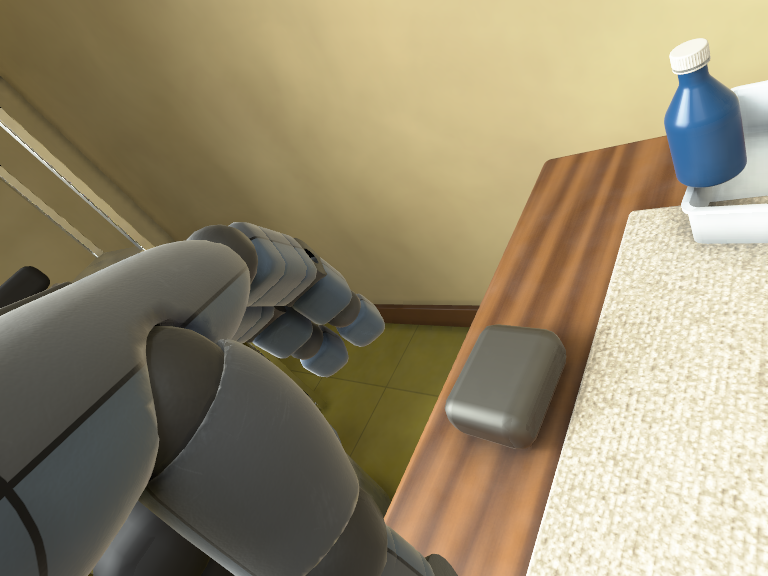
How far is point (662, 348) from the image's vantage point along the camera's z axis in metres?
0.420

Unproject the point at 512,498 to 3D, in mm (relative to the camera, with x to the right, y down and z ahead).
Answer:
(113, 184, 415)

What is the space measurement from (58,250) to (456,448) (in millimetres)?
2106

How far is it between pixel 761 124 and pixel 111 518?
0.708m

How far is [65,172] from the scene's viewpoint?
3.888 ft

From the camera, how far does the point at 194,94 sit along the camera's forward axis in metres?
1.397

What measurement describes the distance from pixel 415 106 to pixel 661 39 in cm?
48.7

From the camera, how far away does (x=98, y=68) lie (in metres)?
1.517

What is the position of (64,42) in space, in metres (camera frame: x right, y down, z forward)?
(-1.006, -0.773, 1.493)

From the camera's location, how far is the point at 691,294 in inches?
17.37

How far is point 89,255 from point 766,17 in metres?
2.313

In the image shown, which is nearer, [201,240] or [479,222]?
[201,240]

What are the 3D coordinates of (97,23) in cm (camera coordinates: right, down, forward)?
(-81.6, -75.3, 135.1)

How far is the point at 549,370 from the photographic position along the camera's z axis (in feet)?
1.450

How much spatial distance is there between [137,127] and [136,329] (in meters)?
1.913

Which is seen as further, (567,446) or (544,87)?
(544,87)

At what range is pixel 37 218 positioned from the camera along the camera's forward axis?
193.5 cm

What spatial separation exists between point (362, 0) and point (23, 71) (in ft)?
5.055

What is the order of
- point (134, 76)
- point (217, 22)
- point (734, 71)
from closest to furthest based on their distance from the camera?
point (734, 71), point (217, 22), point (134, 76)

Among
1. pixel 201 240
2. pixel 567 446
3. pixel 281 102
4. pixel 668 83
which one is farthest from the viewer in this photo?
pixel 281 102

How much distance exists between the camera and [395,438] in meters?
1.501

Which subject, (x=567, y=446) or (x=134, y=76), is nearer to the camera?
(x=567, y=446)

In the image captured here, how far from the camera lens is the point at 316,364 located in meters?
0.178
